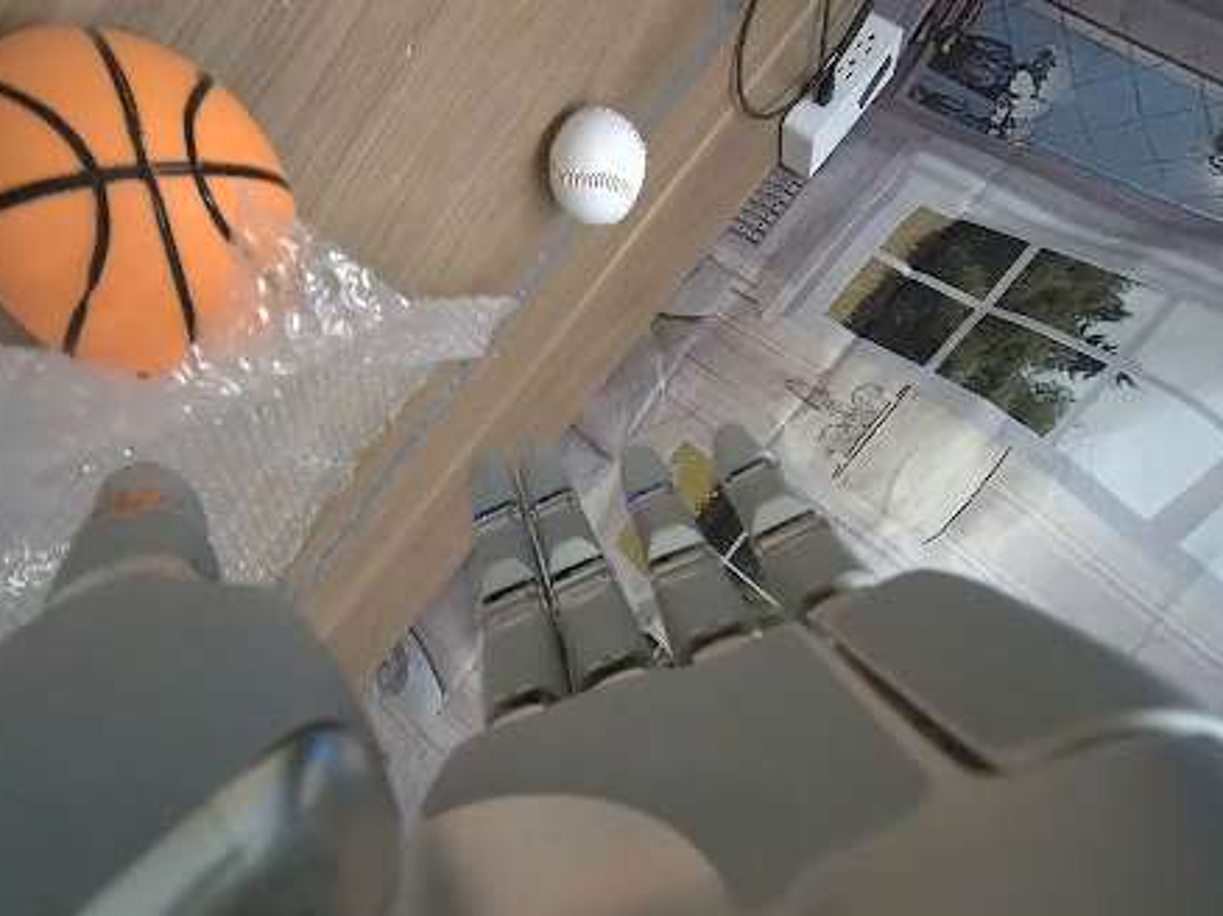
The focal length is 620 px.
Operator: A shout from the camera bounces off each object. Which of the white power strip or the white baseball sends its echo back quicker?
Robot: the white baseball
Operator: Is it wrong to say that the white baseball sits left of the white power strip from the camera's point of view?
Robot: no
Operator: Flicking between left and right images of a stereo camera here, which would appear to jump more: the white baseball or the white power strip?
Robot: the white baseball
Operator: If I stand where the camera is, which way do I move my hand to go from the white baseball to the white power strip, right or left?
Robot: right
